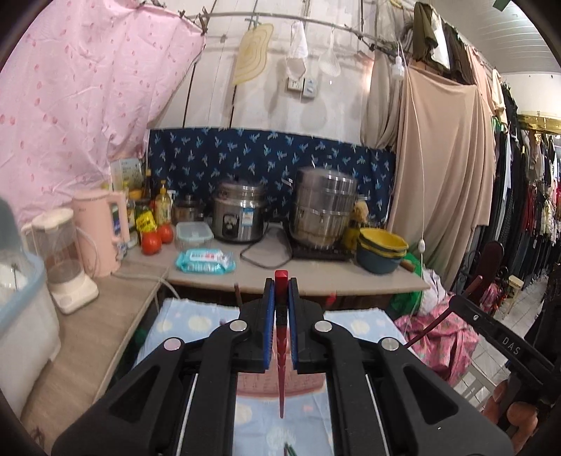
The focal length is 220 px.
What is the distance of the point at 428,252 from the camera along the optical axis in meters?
1.21

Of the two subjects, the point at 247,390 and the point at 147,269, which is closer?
the point at 247,390

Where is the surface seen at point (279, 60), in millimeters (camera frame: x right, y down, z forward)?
(-9, -990, 1001)

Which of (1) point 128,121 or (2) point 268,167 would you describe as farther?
(2) point 268,167

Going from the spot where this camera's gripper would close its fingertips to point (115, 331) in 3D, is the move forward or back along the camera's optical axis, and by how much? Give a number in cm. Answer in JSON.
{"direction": "forward", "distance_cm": 18.8}

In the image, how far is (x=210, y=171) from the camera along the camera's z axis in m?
1.09

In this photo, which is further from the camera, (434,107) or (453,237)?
(453,237)

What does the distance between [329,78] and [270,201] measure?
86.0cm

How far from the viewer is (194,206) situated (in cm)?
101.2

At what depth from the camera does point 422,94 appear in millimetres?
893

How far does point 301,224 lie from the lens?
2.896 feet

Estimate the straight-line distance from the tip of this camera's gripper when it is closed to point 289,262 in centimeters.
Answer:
72.0

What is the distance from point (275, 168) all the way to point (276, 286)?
41.22 inches

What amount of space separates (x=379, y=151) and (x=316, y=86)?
538mm

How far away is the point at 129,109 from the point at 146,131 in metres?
0.26

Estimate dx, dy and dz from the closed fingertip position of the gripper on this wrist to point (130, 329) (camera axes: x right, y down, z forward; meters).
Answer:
(-0.327, 0.187, 0.214)

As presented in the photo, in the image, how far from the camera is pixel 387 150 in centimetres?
114.9

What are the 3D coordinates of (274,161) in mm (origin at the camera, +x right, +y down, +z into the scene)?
(-35, -346, 1094)

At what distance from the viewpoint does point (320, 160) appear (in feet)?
3.67

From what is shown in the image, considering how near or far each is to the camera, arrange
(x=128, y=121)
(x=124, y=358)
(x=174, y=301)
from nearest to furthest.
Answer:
(x=124, y=358) < (x=174, y=301) < (x=128, y=121)

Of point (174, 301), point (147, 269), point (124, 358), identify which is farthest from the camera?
point (147, 269)

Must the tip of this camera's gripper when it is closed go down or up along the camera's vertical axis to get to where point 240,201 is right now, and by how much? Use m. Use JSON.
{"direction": "up", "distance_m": 0.143}

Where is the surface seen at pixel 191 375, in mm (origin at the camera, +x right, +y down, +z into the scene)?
(-35, 58, 65)

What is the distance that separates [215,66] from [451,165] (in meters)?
1.54

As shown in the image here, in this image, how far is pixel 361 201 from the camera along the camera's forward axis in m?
1.00

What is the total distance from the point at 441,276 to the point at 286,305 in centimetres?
146.8

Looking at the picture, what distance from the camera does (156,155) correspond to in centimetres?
101.4
